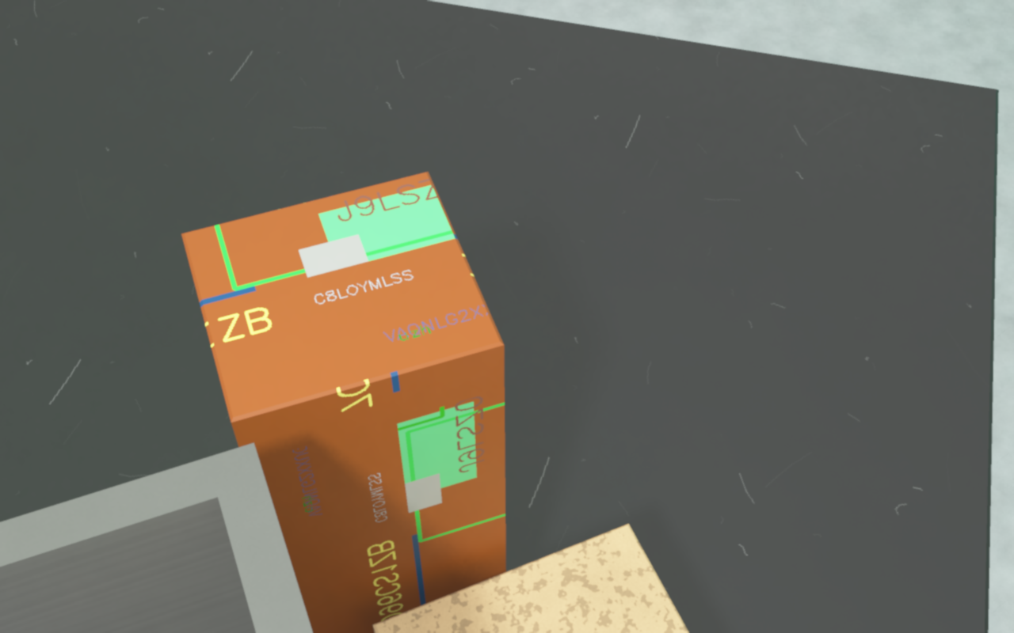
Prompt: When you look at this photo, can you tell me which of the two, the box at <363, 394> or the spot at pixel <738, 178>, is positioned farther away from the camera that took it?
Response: The spot at pixel <738, 178>

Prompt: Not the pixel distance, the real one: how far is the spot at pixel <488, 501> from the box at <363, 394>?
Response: 3.2 inches

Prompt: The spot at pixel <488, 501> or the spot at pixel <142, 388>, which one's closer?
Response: The spot at pixel <488, 501>

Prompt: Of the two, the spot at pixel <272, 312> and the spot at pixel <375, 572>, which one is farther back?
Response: The spot at pixel <375, 572>

